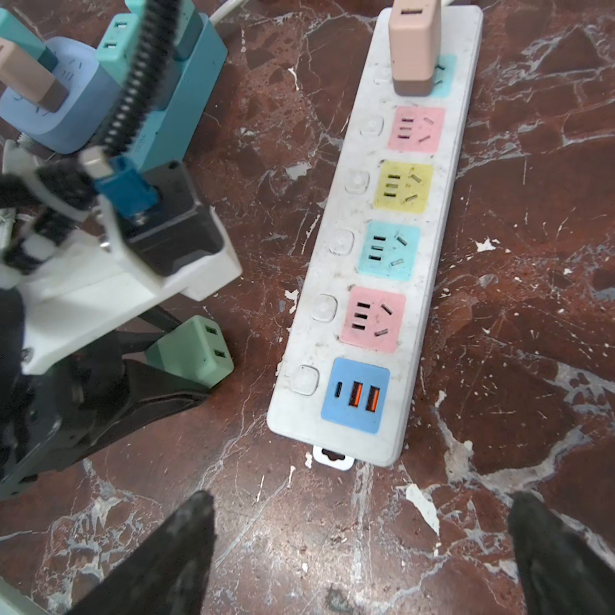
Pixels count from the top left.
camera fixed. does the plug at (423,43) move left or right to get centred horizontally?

left

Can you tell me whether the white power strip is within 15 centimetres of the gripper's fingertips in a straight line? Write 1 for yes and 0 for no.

1

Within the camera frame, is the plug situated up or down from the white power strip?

up

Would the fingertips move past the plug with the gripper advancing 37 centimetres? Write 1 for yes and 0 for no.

1

